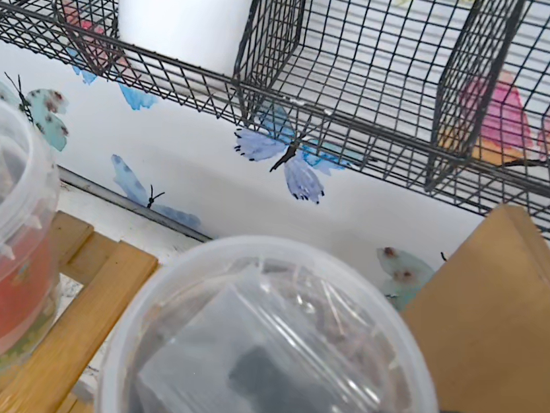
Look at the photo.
Measured from the camera, the surface at (x=47, y=77) is 49.3 centimeters away.
From the lens, the surface at (x=527, y=215) is about 22.2 centimeters away.
Looking through the camera, the surface at (x=156, y=130) is about 48.7 centimeters away.
Between the surface at (x=14, y=265) and the surface at (x=394, y=12), the nearer to the camera turns out to be the surface at (x=14, y=265).
The surface at (x=2, y=283) appears at a camera distance of 11.3 centimeters.
The surface at (x=0, y=334) has a depth from the camera of 12.7 centimeters.
